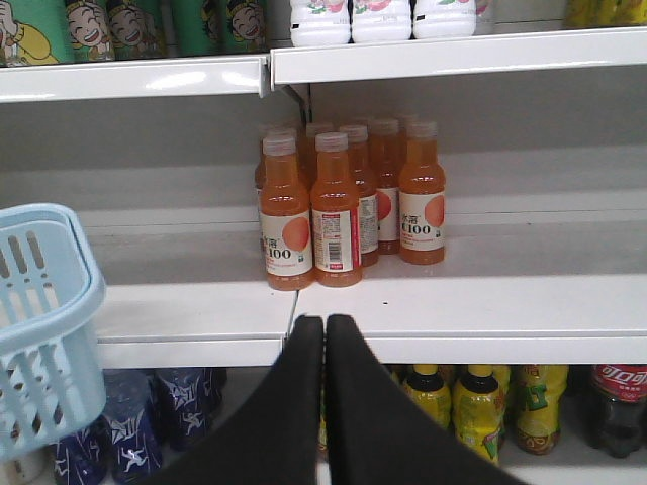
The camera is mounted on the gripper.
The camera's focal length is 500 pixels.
Along the camera's viewing axis, the red label near (624,381) is 69 centimeters out.
The range offset of the point at (382,344) beyond the basket near (40,323) is 17 centimeters.
Along the optical axis, the point at (147,425) is offset behind the point at (367,397) by 63 centimeters.
Measured from the camera, the point at (243,91) is 46 centimeters away.
From the lens, the point at (536,106) is about 78 centimeters away.
Looking through the camera, the point at (303,190) is about 63 centimeters away.
